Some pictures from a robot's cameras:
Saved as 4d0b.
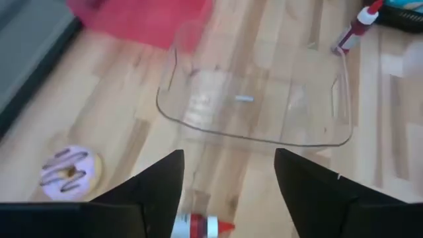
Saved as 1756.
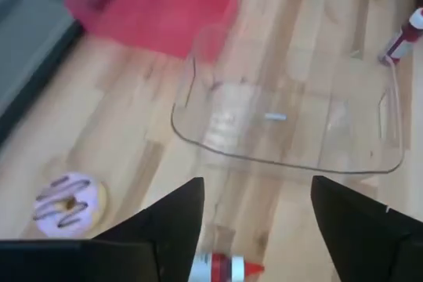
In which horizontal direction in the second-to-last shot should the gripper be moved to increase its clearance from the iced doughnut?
right
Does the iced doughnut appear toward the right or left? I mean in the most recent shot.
left
